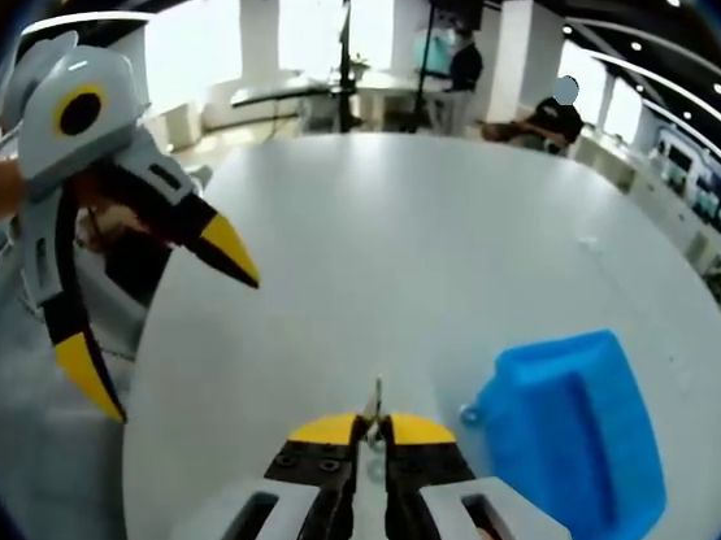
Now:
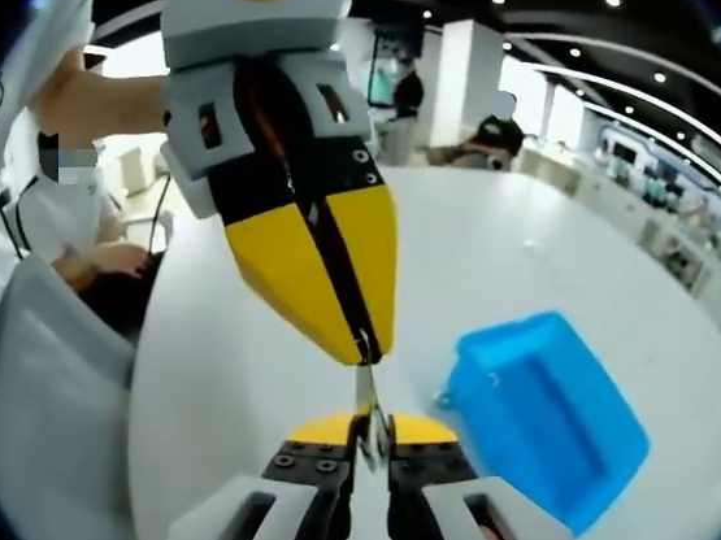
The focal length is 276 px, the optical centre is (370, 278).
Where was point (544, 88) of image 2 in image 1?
[604, 78]
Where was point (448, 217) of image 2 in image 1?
[502, 199]
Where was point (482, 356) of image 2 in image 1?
[521, 372]
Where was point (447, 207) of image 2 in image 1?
[502, 188]
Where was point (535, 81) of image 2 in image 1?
[595, 69]
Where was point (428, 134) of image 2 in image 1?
[484, 108]
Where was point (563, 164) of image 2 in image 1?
[619, 158]
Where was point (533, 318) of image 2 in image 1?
[584, 337]
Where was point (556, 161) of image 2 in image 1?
[612, 154]
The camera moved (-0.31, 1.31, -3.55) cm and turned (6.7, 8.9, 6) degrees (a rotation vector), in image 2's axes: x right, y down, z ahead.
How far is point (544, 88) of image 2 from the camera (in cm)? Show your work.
Same point in image 1: (604, 78)
Lens distortion: too large to triangulate
Depth by eye ≈ 319.0 cm
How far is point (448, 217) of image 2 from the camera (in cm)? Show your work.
Same point in image 1: (502, 199)
Lens distortion: too large to triangulate
Depth by eye ≈ 48.6 cm
